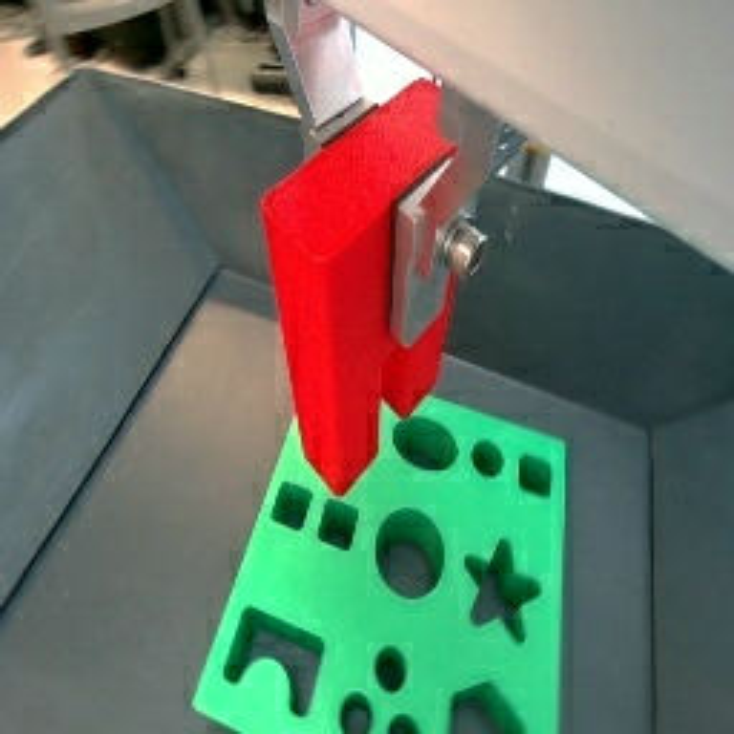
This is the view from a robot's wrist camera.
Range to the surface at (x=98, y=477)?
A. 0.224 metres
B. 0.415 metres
B. 0.415 metres
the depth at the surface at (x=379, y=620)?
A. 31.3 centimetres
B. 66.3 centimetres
A. 31.3 centimetres
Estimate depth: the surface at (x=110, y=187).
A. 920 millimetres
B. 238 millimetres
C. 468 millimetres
C. 468 millimetres
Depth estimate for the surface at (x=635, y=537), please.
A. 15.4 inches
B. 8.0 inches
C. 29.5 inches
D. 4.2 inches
A. 15.4 inches
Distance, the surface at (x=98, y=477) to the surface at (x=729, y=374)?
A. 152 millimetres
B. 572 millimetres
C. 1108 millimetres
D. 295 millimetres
B. 572 millimetres
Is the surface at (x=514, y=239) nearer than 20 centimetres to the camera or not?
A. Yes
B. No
B. No
